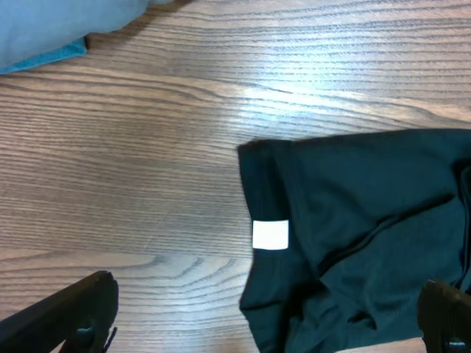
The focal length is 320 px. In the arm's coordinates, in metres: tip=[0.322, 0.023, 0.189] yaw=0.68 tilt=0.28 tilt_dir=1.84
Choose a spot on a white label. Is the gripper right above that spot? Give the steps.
White label: pixel (270, 233)
Where the gripper would land: (244, 172)
Gap right in the picture ≈ 0.025 m
Gap up in the picture ≈ -0.058 m
Picture right, in the arm's axes = (cos(yaw), sin(yaw)) = (cos(0.68), sin(0.68)) = (0.778, 0.629)
Picture up, in the arm's axes = (-sin(yaw), cos(yaw)) = (-0.629, 0.778)
Move = gap right × picture right + gap up × picture up = 0.025 × (0.778, 0.629) + (-0.058) × (-0.629, 0.778) = (0.056, -0.029) m
New position = tip + move = (0.322, 0.023) + (0.056, -0.029) = (0.378, -0.006) m
Distance to move = √(0.056² + (-0.029)²) = 0.063 m
Lined up (within 0.02 m)? 0.063 ≥ 0.02, so no
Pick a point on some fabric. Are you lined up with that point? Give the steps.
Fabric: pixel (416, 206)
Where the gripper would land: (244, 172)
Gap right in the picture ≈ 0.165 m
Gap up in the picture ≈ -0.033 m
Picture right, in the arm's axes = (cos(yaw), sin(yaw)) = (cos(0.68), sin(0.68)) = (0.778, 0.629)
Picture up, in the arm's axes = (-sin(yaw), cos(yaw)) = (-0.629, 0.778)
Move = gap right × picture right + gap up × picture up = 0.165 × (0.778, 0.629) + (-0.033) × (-0.629, 0.778) = (0.149, 0.078) m
New position = tip + move = (0.322, 0.023) + (0.149, 0.078) = (0.471, 0.101) m
Distance to move = √(0.149² + 0.078²) = 0.168 m
Lined up (within 0.02 m)? 0.168 ≥ 0.02, so no
